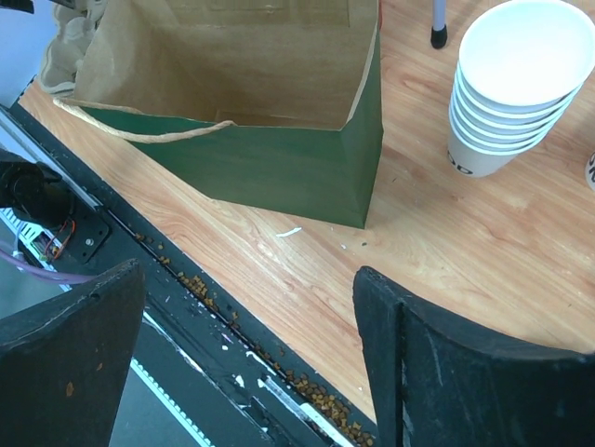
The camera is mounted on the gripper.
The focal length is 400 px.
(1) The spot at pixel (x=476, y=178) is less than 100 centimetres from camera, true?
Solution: yes
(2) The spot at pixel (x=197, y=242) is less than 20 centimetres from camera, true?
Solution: no
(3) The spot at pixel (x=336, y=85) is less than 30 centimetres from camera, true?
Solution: no
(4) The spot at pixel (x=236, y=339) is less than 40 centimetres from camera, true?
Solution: no
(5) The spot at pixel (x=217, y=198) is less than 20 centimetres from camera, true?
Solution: no
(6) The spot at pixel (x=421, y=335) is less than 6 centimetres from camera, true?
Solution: no
